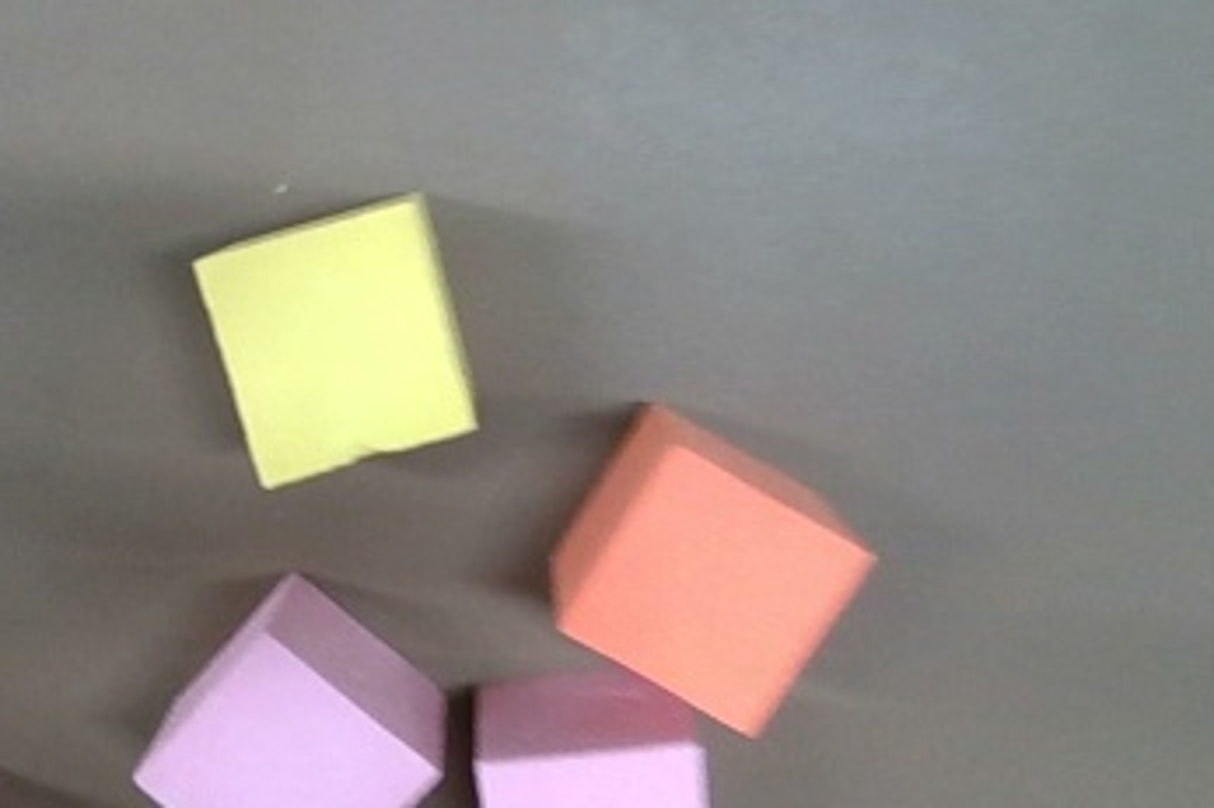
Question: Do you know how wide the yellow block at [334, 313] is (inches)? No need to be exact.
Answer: 2

